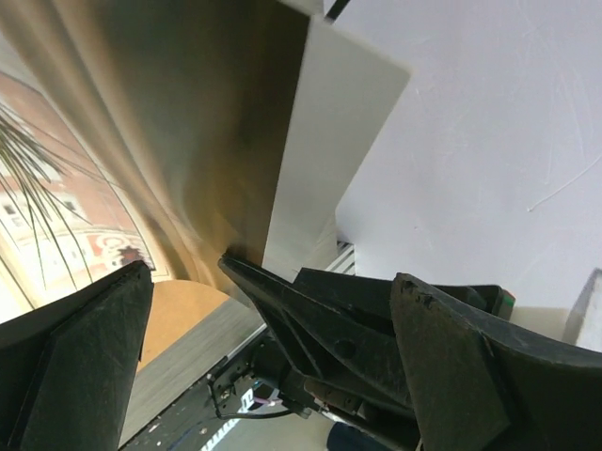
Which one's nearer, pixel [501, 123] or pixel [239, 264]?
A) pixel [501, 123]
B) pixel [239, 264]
B

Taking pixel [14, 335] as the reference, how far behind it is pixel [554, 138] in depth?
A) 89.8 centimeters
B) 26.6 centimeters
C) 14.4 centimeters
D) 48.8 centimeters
D

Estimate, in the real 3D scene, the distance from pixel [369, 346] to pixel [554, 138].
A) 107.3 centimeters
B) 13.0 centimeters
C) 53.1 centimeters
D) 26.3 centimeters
C

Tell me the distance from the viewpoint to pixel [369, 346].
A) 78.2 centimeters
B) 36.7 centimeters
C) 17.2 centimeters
C

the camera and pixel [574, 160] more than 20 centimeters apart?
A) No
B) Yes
B

